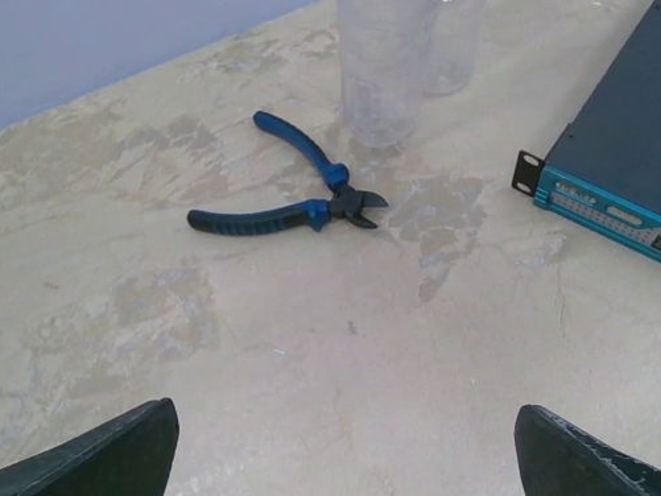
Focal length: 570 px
The gripper's remaining advance to be level with the bottle at (x=383, y=25) is 28.2 centimeters.
The horizontal offset in the image from the tool tip to the bottle at (x=383, y=25) is 1.4 centimeters to the right.
